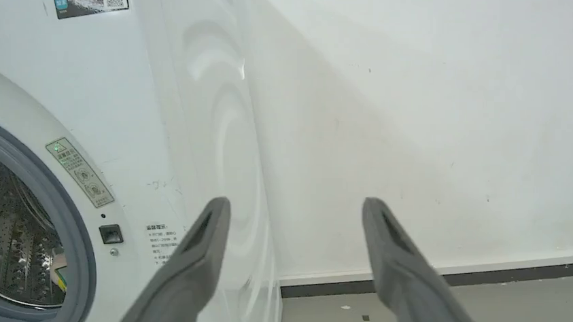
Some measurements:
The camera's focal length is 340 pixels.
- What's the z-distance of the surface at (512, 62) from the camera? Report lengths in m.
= 0.754
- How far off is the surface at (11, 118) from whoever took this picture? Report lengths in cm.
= 34.0
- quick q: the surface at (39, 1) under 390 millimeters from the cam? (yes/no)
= yes
